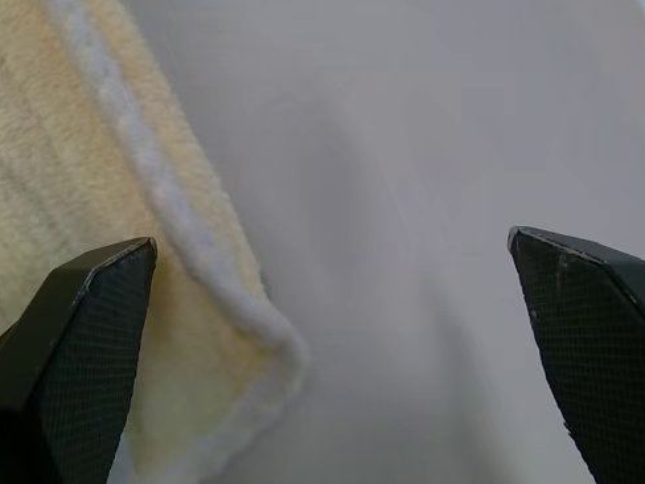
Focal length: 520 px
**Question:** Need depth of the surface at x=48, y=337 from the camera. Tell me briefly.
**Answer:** Looking through the camera, the surface at x=48, y=337 is about 6.2 cm away.

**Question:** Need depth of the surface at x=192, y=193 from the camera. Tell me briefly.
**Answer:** Looking through the camera, the surface at x=192, y=193 is about 10.7 cm away.

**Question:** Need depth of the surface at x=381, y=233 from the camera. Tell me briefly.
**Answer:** Looking through the camera, the surface at x=381, y=233 is about 15.5 cm away.

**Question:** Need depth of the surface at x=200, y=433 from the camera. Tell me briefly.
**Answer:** Looking through the camera, the surface at x=200, y=433 is about 10.0 cm away.

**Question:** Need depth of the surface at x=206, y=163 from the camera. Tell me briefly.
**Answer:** Looking through the camera, the surface at x=206, y=163 is about 11.8 cm away.

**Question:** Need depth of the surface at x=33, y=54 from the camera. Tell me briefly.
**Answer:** Looking through the camera, the surface at x=33, y=54 is about 9.9 cm away.

